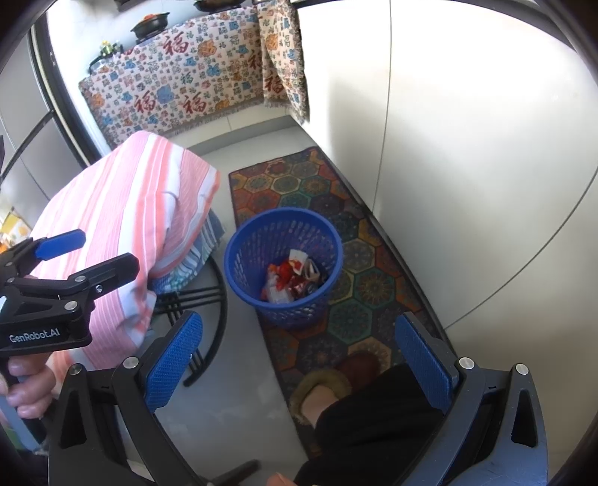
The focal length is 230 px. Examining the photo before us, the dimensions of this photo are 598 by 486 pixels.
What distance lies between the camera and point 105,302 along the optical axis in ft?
0.684

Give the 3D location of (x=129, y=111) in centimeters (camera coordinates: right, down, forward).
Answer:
(-84.9, -67.6, 78.2)

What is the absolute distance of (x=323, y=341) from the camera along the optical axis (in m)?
0.601

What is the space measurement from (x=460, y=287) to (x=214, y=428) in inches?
29.53

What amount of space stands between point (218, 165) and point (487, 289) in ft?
4.047

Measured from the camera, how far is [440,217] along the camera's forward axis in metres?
0.390

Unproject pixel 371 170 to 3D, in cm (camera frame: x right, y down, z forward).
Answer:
(20.6, -20.9, 59.5)

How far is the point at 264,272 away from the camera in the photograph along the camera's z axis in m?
0.669

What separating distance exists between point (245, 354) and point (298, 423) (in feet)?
0.843

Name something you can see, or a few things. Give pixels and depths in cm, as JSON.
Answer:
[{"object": "hexagon rug", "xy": [366, 288], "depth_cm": 67.3}]

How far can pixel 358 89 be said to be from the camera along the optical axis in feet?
1.540

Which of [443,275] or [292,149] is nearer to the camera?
[443,275]

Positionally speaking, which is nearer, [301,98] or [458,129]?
[458,129]

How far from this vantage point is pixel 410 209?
487 mm

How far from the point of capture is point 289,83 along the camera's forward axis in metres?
0.809

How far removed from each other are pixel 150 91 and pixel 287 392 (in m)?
1.356

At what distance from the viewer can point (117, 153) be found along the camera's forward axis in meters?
0.453

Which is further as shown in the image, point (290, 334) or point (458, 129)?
point (290, 334)
